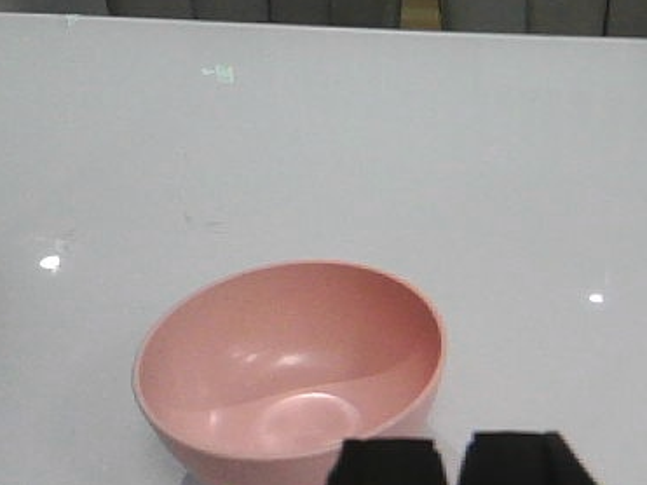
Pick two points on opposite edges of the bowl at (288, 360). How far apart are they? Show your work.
Actual size: about 13.0 cm
Edge pixels: (171, 449), (417, 293)
Size in the image = sqrt((417 - 171)^2 + (449 - 293)^2) = 291 px
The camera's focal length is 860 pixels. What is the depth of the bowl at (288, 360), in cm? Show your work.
Distance = focal length * actual size / size in the image = 860 * 13.0 / 291 = 38.4 cm
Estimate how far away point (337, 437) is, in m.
0.396
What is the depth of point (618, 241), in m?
0.550
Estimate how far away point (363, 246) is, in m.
0.548
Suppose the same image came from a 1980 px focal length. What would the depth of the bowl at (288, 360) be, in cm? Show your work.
Distance = focal length * actual size / size in the image = 1980 * 13.0 / 291 = 88.5 cm
